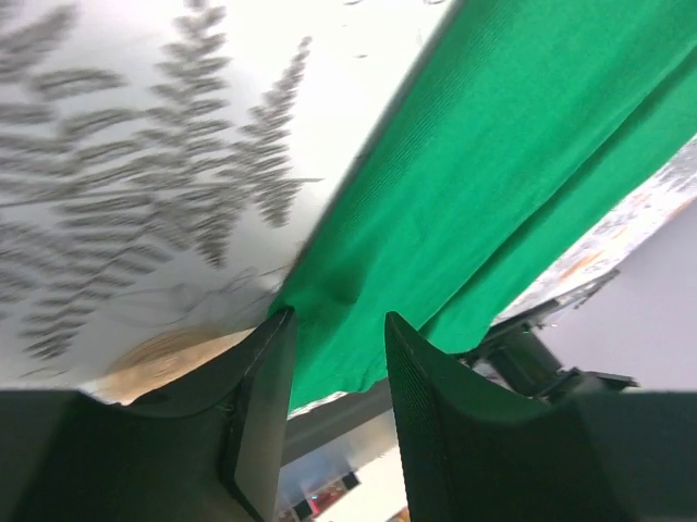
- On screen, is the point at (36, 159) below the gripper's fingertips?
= no
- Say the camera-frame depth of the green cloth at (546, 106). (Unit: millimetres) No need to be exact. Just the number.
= 131
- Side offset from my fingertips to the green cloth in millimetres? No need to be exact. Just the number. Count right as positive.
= 65
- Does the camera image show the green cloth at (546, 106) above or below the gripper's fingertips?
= above
